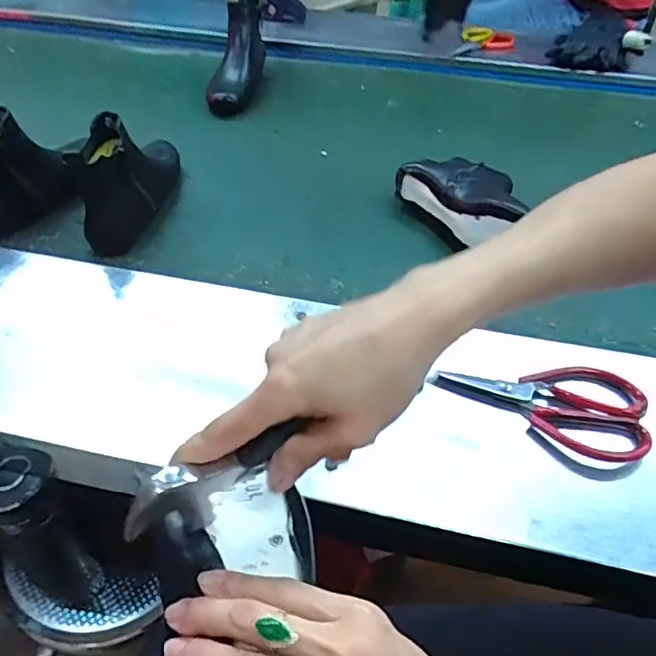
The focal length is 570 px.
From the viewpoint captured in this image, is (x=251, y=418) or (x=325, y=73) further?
(x=325, y=73)

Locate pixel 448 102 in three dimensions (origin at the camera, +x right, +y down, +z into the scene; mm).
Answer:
(239, -450, 1143)

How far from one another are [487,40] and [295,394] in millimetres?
1160

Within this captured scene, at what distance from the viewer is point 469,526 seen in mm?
450

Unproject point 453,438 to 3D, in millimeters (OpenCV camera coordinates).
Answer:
(109, 96, 502)

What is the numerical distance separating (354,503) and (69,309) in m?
0.384

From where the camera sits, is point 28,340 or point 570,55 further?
point 570,55

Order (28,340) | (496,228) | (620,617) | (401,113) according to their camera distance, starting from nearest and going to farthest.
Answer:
(620,617) < (28,340) < (496,228) < (401,113)

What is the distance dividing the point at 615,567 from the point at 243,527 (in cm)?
29.2

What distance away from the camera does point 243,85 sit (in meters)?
1.018

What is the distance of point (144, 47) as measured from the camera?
3.973ft

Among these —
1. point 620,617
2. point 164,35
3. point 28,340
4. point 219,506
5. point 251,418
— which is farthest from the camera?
point 164,35

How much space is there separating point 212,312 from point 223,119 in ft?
1.721

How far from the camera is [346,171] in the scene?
3.023 feet

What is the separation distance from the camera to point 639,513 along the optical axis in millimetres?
469

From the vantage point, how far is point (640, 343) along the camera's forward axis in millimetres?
631

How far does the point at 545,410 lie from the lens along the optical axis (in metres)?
0.527

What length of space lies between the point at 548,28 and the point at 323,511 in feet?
4.111

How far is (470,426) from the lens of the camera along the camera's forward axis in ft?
1.685

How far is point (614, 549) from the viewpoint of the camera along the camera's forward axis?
1.459 ft

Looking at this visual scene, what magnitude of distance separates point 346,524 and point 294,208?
1.589 ft

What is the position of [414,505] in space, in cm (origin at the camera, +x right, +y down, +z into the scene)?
(6.8, 14.1, 45.8)
